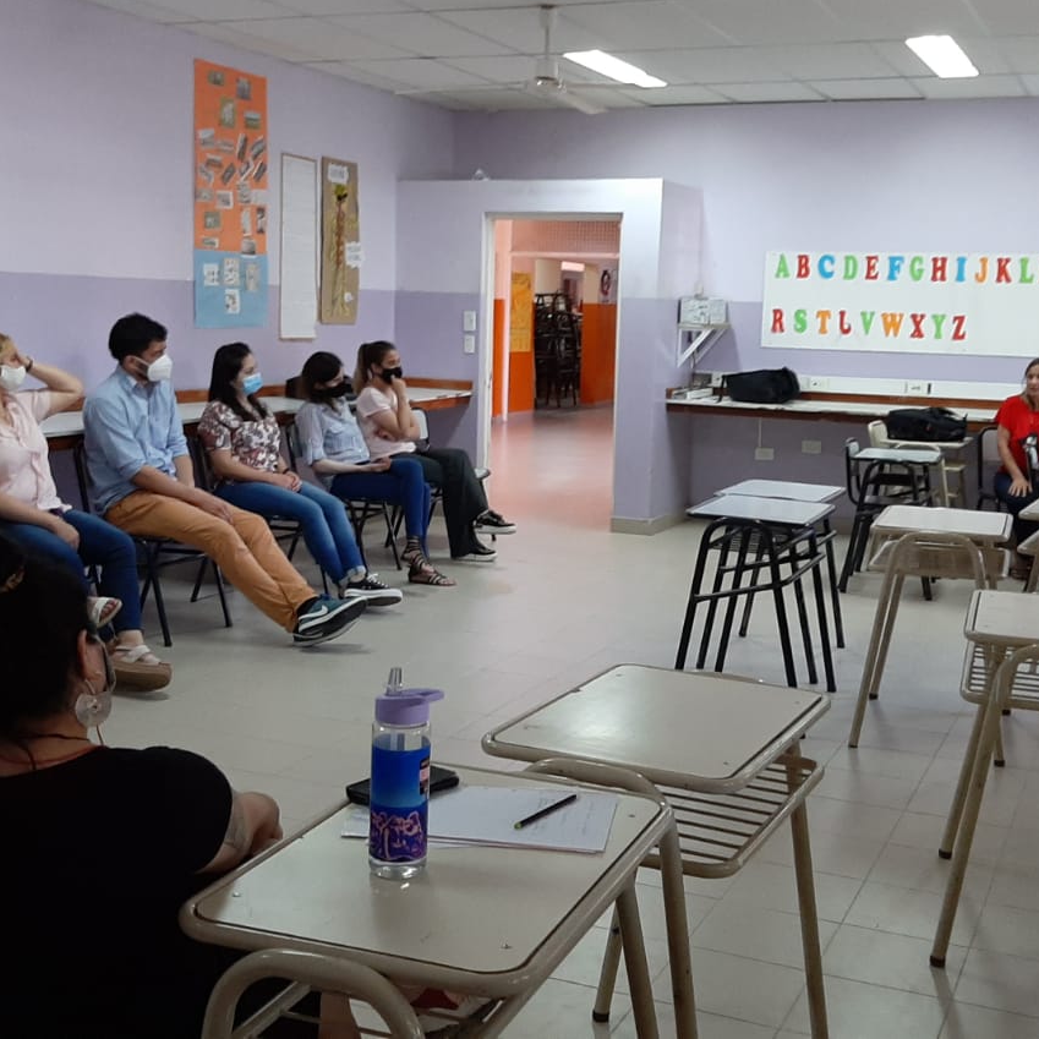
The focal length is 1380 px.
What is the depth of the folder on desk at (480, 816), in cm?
181.1
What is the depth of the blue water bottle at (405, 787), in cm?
167.2
